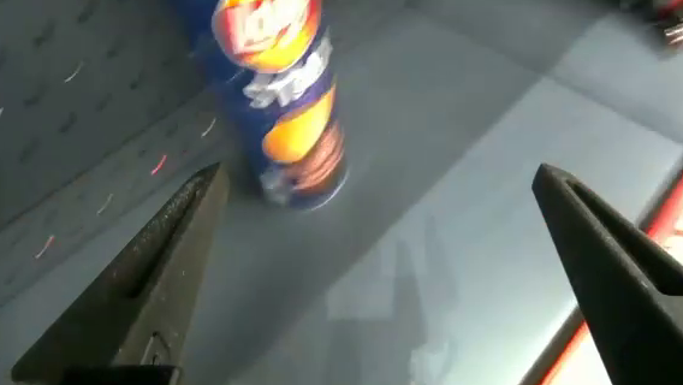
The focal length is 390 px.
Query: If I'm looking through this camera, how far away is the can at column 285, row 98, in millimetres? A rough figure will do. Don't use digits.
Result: One hundred ninety-six millimetres.
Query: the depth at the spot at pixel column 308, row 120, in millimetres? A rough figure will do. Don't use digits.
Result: Two hundred seventeen millimetres.
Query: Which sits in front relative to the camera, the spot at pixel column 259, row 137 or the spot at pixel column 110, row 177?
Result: The spot at pixel column 259, row 137.
